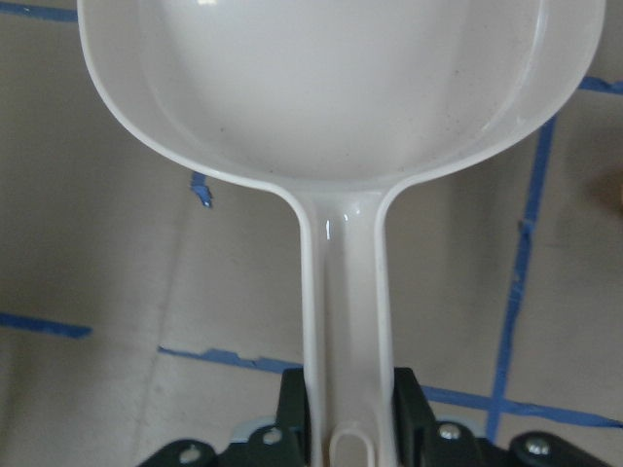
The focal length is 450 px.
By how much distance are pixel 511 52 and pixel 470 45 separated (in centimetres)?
2.0

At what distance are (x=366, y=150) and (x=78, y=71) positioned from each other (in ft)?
0.810

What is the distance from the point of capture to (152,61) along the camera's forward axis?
22.0 cm

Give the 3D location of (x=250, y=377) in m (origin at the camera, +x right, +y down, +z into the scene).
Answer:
(-0.046, 0.106, 0.331)

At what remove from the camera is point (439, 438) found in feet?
0.364

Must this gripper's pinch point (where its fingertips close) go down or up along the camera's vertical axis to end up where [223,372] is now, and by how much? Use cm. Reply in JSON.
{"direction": "down", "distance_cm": 4.4}

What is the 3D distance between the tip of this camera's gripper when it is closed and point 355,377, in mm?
9

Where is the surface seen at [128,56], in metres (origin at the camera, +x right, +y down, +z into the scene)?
(-0.085, -0.081, 0.208)

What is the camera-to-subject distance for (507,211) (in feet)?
1.068

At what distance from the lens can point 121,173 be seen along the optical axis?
0.337 metres

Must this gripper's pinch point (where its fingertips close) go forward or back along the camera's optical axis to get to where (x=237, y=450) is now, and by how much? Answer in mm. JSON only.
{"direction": "back", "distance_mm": 46}

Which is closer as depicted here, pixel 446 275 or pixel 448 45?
pixel 448 45

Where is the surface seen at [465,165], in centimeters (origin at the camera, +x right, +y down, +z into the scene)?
(5.4, -2.4, 15.9)

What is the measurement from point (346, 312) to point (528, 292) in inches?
8.50

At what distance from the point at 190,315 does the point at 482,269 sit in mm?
215

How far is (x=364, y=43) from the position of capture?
0.231m

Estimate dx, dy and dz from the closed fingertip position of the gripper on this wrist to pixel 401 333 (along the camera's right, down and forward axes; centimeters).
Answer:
(5.2, 1.4, 16.7)

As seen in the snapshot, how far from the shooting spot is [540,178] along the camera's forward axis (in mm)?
325

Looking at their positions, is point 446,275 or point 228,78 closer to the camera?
point 228,78

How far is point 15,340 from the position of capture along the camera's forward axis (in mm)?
339

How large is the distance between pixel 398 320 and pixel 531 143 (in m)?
0.160

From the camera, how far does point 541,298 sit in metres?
0.323

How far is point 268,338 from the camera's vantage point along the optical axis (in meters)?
0.331

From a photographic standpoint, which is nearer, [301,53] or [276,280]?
[301,53]

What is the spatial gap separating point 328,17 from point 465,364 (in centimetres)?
24.6
